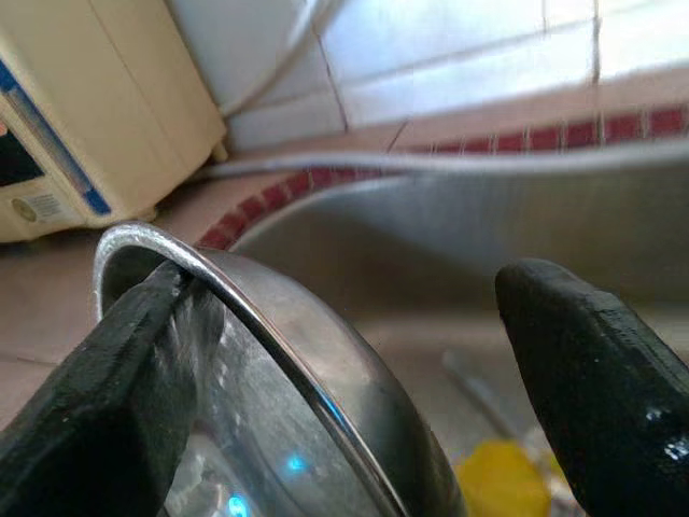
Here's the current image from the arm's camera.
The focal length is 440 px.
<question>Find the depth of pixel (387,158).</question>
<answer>Approx. 28.0 cm</answer>
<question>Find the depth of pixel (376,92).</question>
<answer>Approx. 34.3 cm</answer>
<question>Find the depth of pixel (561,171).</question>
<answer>Approx. 22.9 cm</answer>
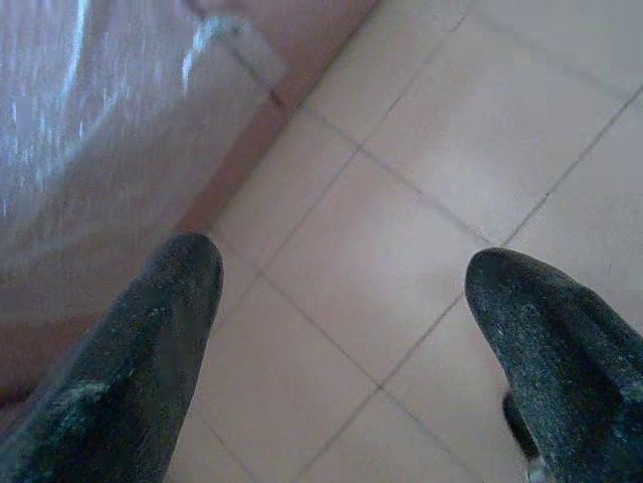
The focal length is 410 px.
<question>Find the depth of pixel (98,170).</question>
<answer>Approx. 48.2 cm</answer>
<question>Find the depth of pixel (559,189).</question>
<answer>Approx. 62.5 cm</answer>
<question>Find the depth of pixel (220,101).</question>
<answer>Approx. 56.9 cm</answer>
